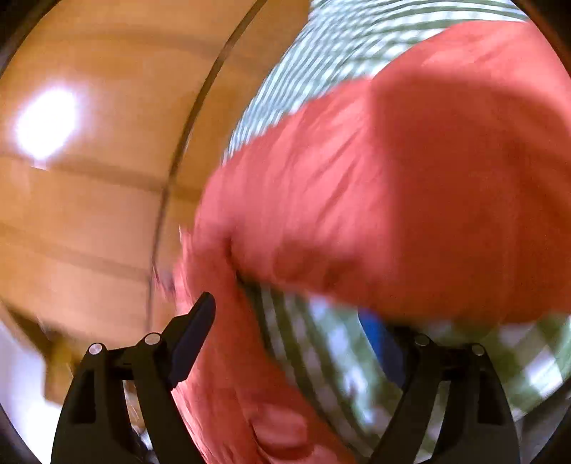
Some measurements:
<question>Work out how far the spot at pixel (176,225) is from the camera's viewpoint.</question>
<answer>62.5 cm from the camera.</answer>
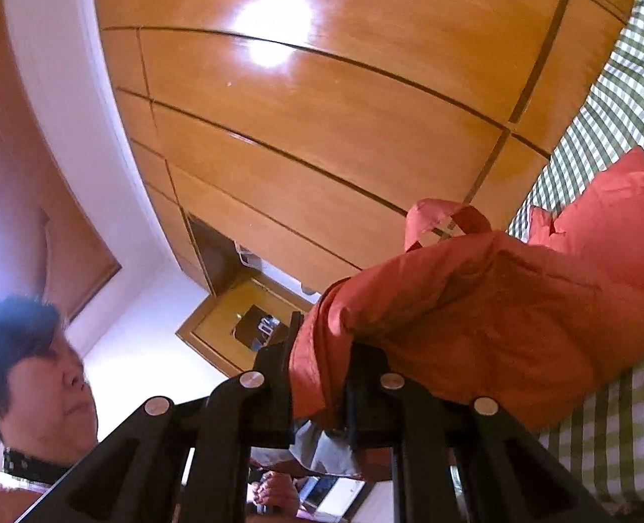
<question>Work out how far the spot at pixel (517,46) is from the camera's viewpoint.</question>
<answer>37.0 cm from the camera.</answer>
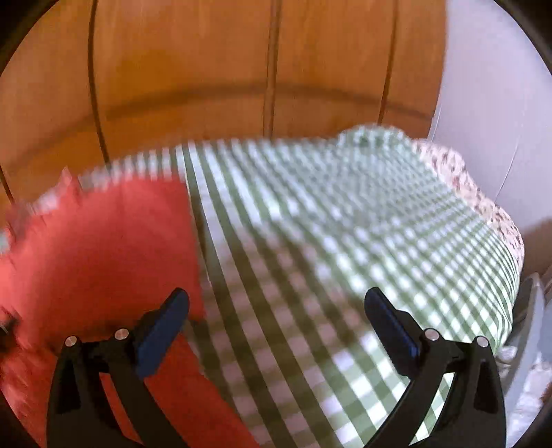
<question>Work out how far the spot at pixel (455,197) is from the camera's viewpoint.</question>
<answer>35.3 cm from the camera.</answer>
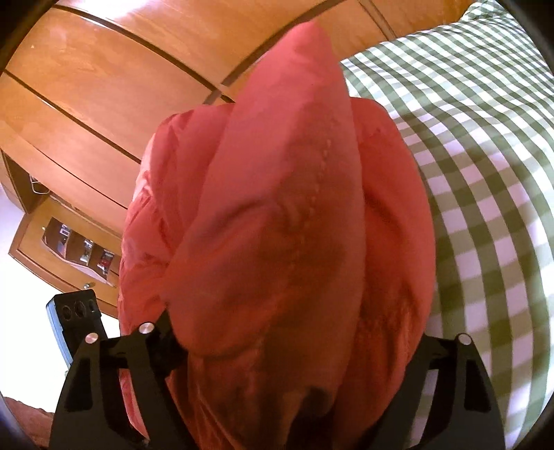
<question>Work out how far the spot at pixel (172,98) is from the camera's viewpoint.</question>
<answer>40.3 cm from the camera.</answer>
